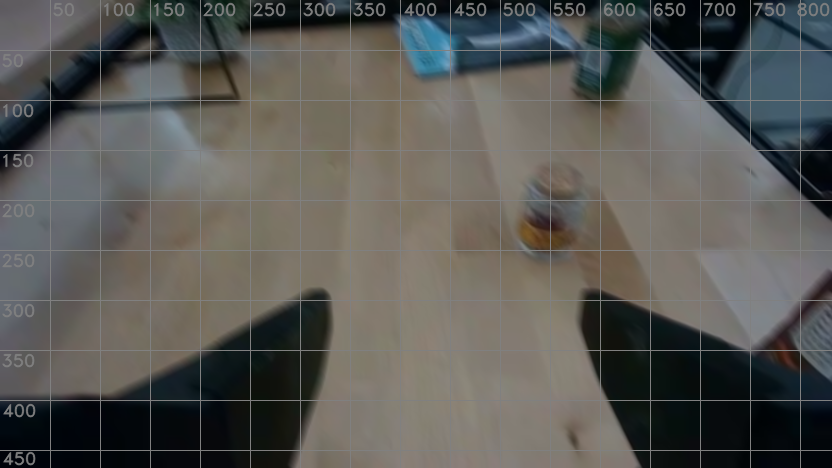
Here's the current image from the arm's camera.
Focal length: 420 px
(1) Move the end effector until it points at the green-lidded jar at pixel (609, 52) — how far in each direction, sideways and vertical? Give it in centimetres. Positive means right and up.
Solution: (17.6, 8.7)
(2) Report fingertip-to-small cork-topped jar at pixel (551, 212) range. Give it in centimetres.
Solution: 18.1
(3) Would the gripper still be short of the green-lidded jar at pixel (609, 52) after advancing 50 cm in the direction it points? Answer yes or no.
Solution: no
